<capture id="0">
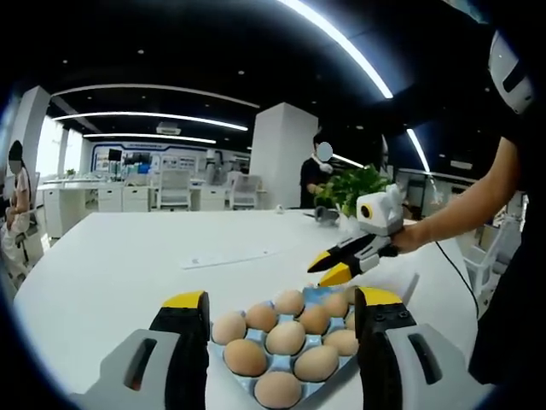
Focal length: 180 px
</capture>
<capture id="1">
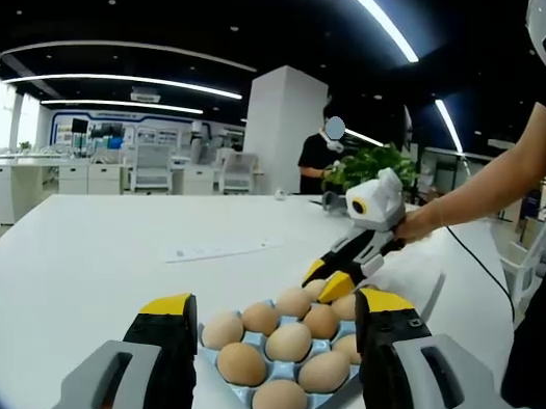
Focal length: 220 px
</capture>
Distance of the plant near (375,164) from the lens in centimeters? 73.0 cm
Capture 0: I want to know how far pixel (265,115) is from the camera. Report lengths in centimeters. 361.3 cm
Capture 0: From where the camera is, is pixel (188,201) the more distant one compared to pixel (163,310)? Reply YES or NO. YES
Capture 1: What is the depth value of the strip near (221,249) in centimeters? 46.7 cm
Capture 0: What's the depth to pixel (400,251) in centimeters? 27.0 cm
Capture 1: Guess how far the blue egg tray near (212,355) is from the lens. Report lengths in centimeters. 16.1 cm
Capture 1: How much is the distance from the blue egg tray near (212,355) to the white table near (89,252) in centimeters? 34.4 cm
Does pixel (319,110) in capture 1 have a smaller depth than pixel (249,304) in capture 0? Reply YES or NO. NO
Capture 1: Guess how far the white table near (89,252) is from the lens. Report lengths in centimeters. 31.5 cm
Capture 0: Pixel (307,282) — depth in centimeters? 36.2 cm
